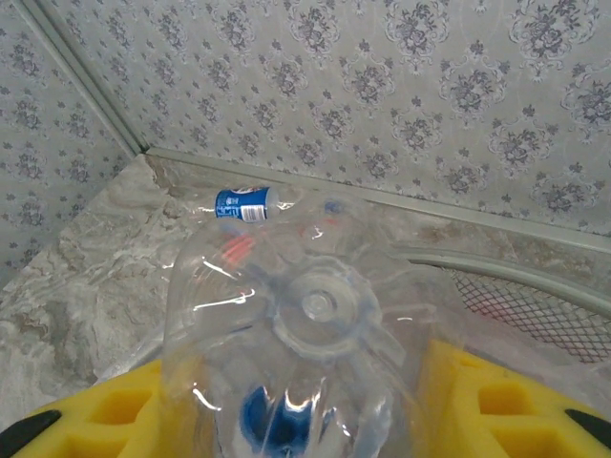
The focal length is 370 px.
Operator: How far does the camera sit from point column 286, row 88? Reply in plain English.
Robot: From where the picture was taken, point column 286, row 88 is about 50.4 cm away.
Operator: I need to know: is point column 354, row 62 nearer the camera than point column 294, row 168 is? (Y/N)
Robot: Y.
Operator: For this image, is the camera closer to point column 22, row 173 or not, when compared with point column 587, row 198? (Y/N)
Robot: N.
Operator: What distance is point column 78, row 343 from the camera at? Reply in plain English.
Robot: Along the camera's viewing axis, point column 78, row 343 is 50.2 cm out.
